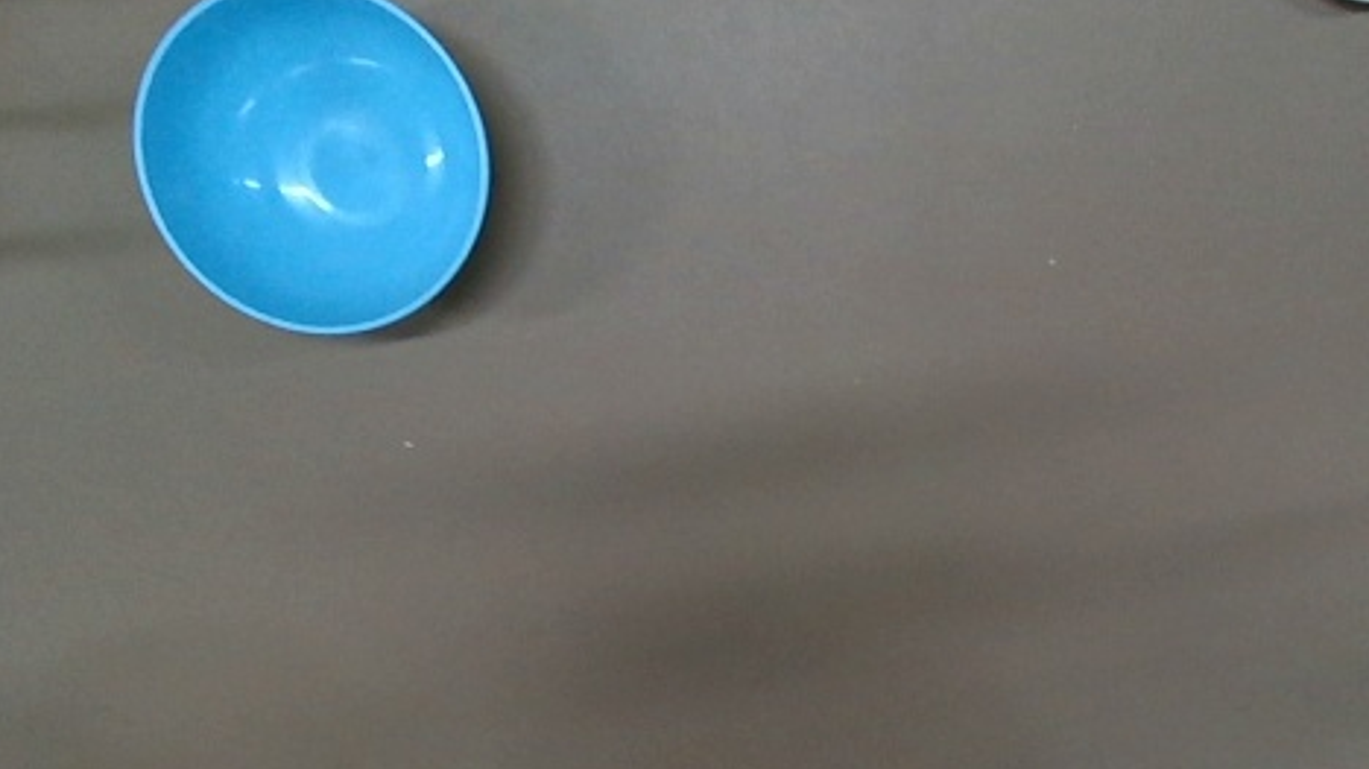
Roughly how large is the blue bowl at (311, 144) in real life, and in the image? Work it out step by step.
Real size ~ 13.5 cm
Edges: (193, 272), (429, 36)
Size in pixels = sqrt((429 - 193)**2 + (272 - 36)**2) = 334 px
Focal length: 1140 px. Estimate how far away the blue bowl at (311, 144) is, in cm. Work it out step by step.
Distance = focal length * real size / size in pixels = 1140 * 13.5 / 334 = 46.1 cm
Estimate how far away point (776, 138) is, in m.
0.50
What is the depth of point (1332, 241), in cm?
51.5
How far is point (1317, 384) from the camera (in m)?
0.53
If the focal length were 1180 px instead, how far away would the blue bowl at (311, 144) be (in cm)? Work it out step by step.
Distance = focal length * real size / size in pixels = 1180 * 13.5 / 334 = 47.7 cm
